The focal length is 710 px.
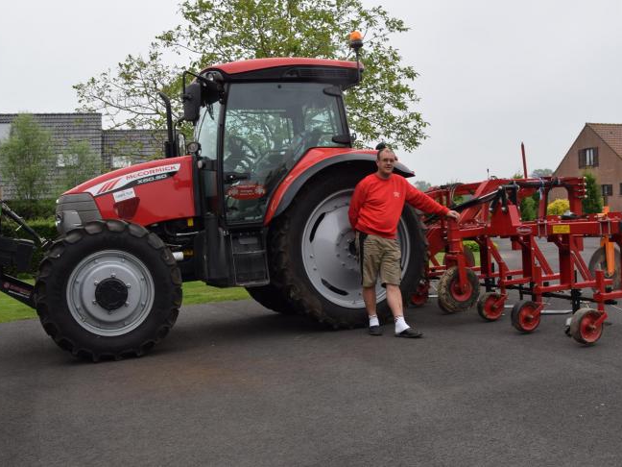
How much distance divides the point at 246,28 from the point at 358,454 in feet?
52.5

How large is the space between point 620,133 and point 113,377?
49341mm

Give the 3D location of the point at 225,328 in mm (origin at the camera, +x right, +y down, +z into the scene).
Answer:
(-932, 1026, 7738)

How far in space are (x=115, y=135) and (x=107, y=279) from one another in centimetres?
2772

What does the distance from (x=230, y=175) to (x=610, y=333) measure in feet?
12.3

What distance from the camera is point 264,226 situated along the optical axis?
22.1 feet

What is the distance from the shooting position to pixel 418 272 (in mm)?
7207

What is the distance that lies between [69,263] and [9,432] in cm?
196

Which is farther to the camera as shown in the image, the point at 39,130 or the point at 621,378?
the point at 39,130

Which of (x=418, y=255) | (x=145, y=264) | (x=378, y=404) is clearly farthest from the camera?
(x=418, y=255)

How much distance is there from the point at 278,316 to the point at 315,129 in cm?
248

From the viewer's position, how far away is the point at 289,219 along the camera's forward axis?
21.9 ft

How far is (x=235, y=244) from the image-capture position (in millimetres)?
6655

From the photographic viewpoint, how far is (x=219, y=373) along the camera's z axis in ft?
17.7

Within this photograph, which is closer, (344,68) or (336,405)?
(336,405)

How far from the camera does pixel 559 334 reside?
642 centimetres

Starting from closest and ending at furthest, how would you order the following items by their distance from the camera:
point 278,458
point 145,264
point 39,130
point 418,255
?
point 278,458 → point 145,264 → point 418,255 → point 39,130

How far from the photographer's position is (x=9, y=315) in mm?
9649

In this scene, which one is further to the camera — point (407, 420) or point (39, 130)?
point (39, 130)

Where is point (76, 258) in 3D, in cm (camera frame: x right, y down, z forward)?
(-192, 21, 587)

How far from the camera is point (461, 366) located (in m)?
5.25

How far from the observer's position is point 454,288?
7200 millimetres

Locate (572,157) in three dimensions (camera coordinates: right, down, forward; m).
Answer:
(19.36, -5.65, 52.27)
